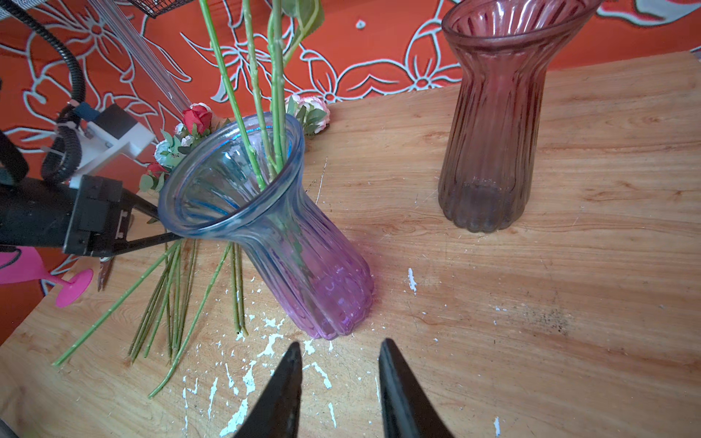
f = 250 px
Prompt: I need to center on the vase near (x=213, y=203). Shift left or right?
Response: Left.

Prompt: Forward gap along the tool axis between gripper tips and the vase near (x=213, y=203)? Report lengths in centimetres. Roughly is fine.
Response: 10 centimetres.

